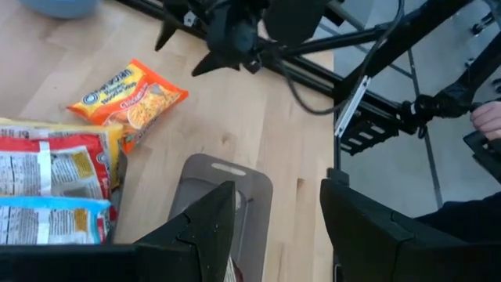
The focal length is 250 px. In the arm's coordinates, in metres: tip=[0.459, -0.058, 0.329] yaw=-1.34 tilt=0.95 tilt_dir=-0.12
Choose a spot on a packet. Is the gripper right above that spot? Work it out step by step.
Packet: pixel (138, 95)
Spot straight below the gripper: (164, 257)
Gap right in the image: about -0.087 m
Gap up in the image: about 0.236 m
Image right, in the arm's axes = (cos(yaw), sin(yaw)) = (cos(-1.34), sin(-1.34)) = (0.229, -0.973)
Image up, in the arm's axes = (-sin(yaw), cos(yaw)) = (0.973, 0.229)
Move = gap right * image right + gap up * image up = -0.087 * (0.229, -0.973) + 0.236 * (0.973, 0.229) = (0.210, 0.139) m
New position = tip + move = (0.459, -0.058) + (0.210, 0.139) = (0.669, 0.081) m
Distance to move = sqrt(0.210^2 + 0.139^2) = 0.252 m
Lined up (within 0.02 m)? 0.252 >= 0.02, so no
